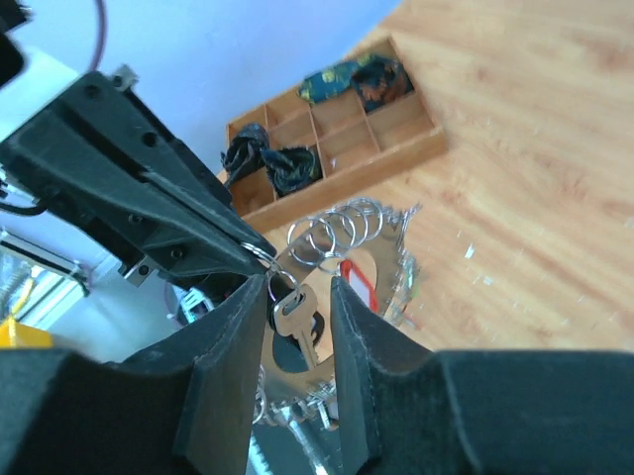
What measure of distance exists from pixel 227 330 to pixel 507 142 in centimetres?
52.1

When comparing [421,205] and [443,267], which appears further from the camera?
[421,205]

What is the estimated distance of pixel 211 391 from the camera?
70 mm

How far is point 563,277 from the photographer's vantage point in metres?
0.40

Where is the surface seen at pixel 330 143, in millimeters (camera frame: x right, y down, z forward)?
(26, -145, 613)

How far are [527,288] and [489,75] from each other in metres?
0.34

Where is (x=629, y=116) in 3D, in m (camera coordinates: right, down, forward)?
(0.374, -0.141, 0.452)

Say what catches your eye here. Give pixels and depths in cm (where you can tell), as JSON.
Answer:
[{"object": "red tag", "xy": [359, 284]}, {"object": "keyring", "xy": [347, 226]}, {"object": "silver key", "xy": [296, 324], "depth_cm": 18.6}]

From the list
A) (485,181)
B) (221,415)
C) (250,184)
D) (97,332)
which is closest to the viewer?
(221,415)

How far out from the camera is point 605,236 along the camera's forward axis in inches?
15.82

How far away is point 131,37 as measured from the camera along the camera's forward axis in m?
0.62

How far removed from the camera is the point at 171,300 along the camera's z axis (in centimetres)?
64.9

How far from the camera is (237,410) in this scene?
0.311 feet

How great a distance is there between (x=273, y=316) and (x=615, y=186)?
17.24 inches

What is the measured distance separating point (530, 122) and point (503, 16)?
0.24 metres

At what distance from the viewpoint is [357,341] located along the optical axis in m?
0.08

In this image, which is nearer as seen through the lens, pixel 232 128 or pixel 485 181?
pixel 485 181

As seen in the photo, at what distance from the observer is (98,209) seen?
19.0cm
